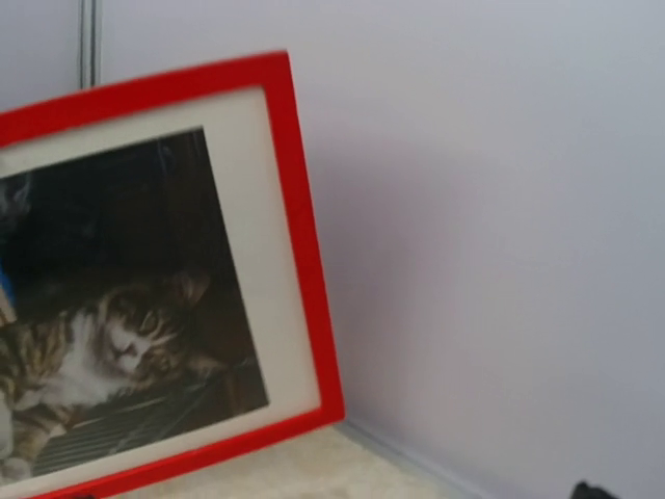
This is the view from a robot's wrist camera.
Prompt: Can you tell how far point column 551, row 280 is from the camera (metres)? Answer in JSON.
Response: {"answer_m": 0.445}

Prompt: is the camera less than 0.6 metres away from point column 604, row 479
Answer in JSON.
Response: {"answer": true}

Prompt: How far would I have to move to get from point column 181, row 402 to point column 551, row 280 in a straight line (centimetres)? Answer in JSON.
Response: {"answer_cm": 33.1}

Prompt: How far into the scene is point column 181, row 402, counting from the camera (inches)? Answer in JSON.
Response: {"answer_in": 16.1}

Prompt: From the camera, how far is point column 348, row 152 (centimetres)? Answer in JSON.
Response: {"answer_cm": 55.6}

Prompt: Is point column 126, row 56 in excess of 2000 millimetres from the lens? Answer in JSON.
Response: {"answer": false}

